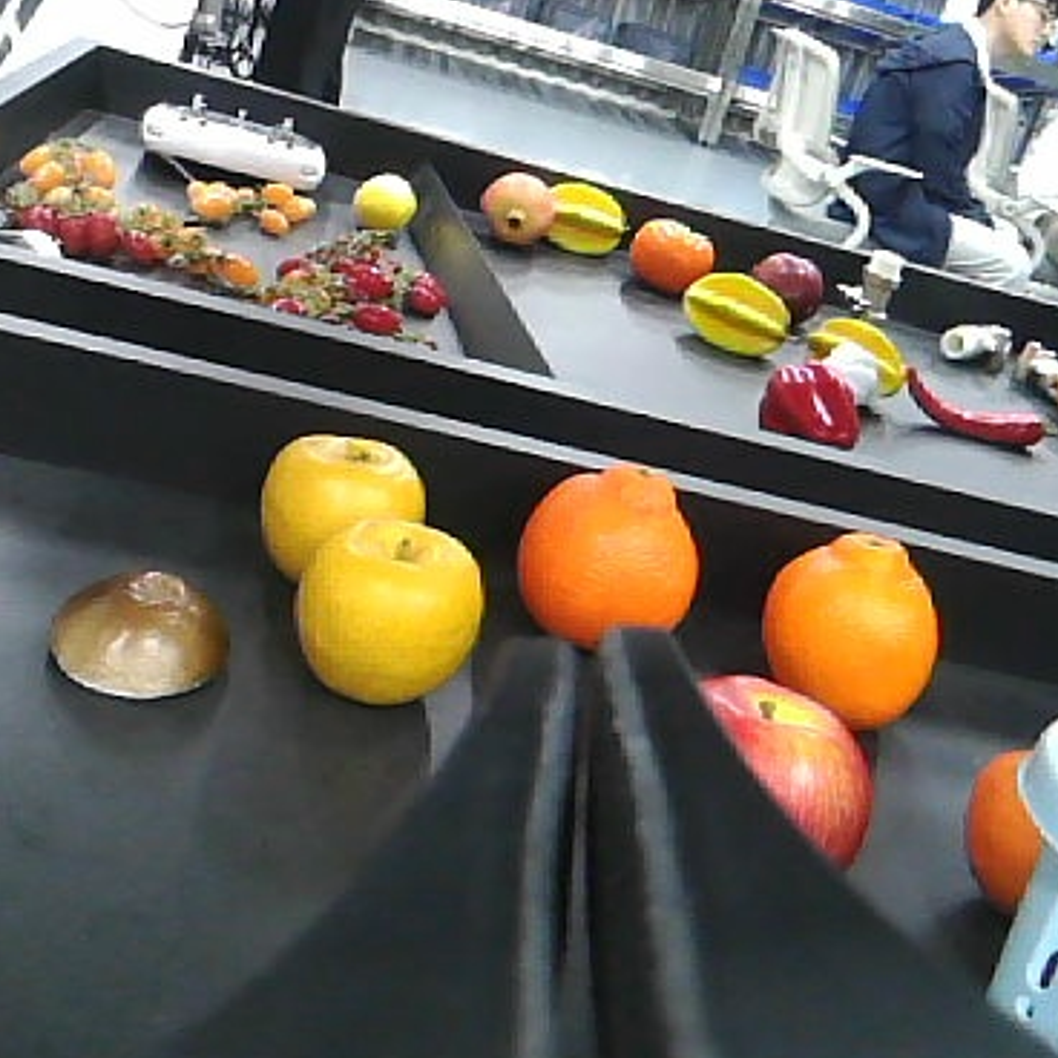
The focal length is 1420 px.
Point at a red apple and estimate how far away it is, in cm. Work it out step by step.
Location: (803, 751)
Endpoints: (741, 677), (863, 829)
Apparent size = √((863 - 741)² + (829 - 677)²) = 195 px
Physical size ≈ 7.6 cm
Distance from the camera = focal length · physical size / apparent size = 1420 · 7.6 / 195 = 55.3 cm
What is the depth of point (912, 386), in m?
1.293
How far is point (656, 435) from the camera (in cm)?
90.2
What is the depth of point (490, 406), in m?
0.883
